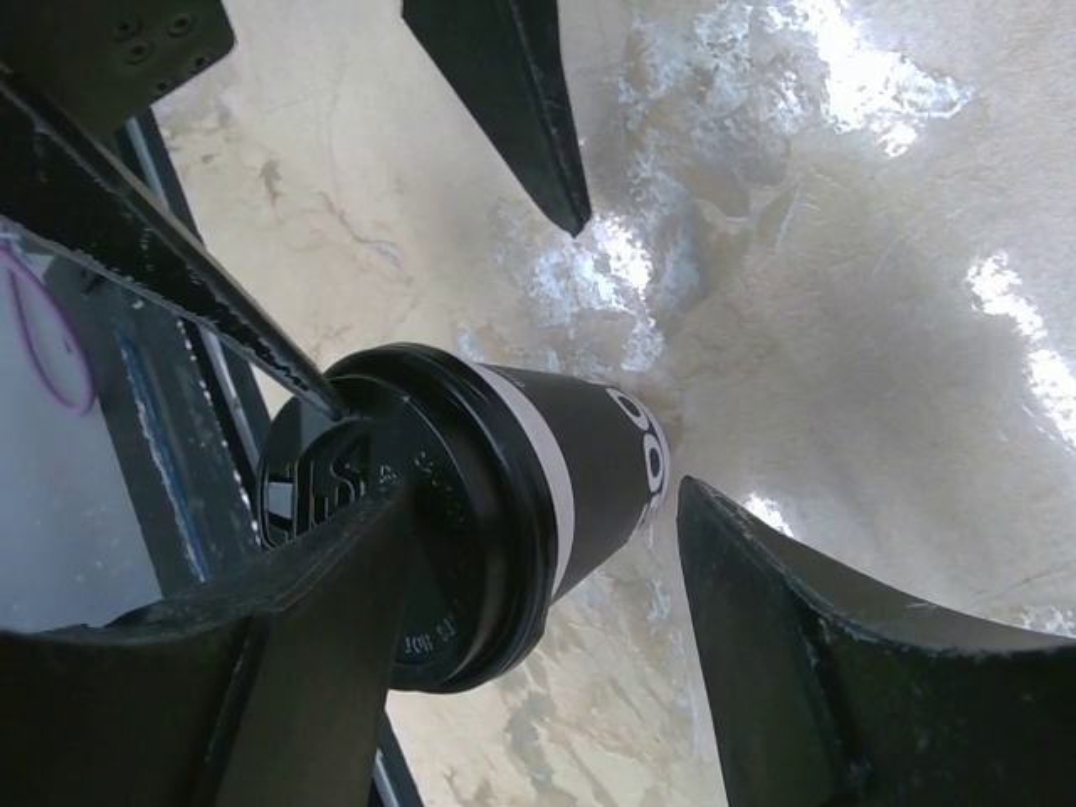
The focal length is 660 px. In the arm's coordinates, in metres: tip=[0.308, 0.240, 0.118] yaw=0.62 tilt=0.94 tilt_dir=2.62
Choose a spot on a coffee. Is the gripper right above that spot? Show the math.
Coffee: pixel (582, 473)
Going straight down, the gripper lands at: (545, 493)
Gap right in the picture ≈ -0.004 m
Gap up in the picture ≈ 0.002 m
Picture right, in the arm's axes = (cos(yaw), sin(yaw)) = (cos(0.62), sin(0.62)) = (0.814, 0.581)
Picture up, in the arm's axes = (-sin(yaw), cos(yaw)) = (-0.581, 0.814)
Move = gap right × picture right + gap up × picture up = -0.004 × (0.814, 0.581) + 0.002 × (-0.581, 0.814) = (-0.004, -0.001) m
New position = tip + move = (0.308, 0.240) + (-0.004, -0.001) = (0.304, 0.239) m
Distance to move = √((-0.004)² + (-0.001)²) = 0.004 m
Lined up (within 0.02 m)? 0.004 < 0.02, so yes
